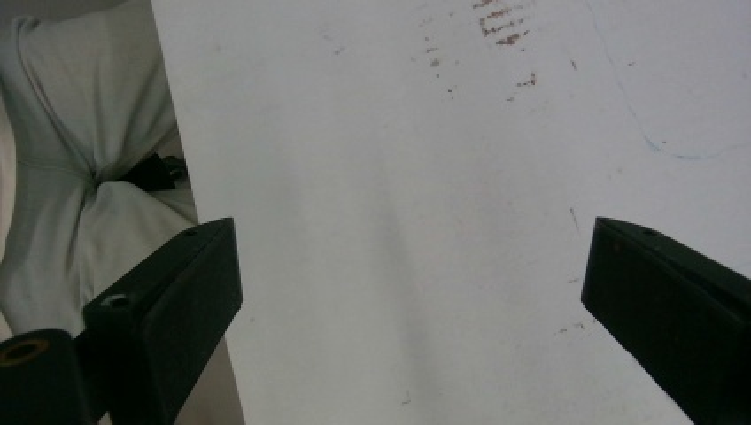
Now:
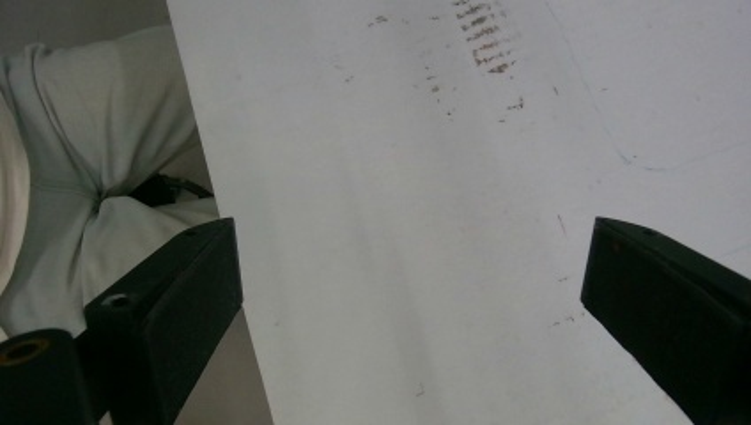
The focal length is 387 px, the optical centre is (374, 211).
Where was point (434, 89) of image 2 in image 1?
[434, 63]
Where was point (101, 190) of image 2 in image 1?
[95, 170]
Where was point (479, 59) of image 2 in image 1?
[486, 28]
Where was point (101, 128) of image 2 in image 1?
[90, 105]
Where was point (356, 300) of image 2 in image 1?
[340, 297]
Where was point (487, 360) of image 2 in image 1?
[482, 367]
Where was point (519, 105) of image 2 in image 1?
[531, 81]
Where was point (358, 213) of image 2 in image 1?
[345, 201]
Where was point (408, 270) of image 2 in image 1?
[397, 265]
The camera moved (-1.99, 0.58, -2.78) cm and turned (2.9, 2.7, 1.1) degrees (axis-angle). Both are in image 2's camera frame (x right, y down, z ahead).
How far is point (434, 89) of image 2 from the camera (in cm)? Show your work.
In image 1: (434, 63)
Lens distortion: small
With the camera's turn undone = (434, 63) rotated by (-2.9, -2.7, -1.1) degrees = (412, 85)
Disparity in x = 412 - 434 = -22 px
Pixels from centre = 412 - 374 = 38 px
Depth = (focal length * move right - pixels from centre * move ahead) / disparity = (387 * (-1.99) - 38 * (-2.78)) / (-22) = (-770.13 - (-105.64)) / (-22) = -664.49 / (-22) = 30.2 cm
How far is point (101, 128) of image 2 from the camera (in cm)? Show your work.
In image 1: (90, 105)
Lens distortion: small
With the camera's turn undone = (90, 105) rotated by (-2.9, -2.7, -1.1) degrees = (63, 128)
Disparity in x = 63 - 101 = -38 px
Pixels from centre = 63 - 374 = -311 px
Depth = (focal length * move right - pixels from centre * move ahead) / disparity = (387 * (-1.99) - (-311) * (-2.78)) / (-38) = (-770.13 - 864.58) / (-38) = -1634.71 / (-38) = 43.0 cm
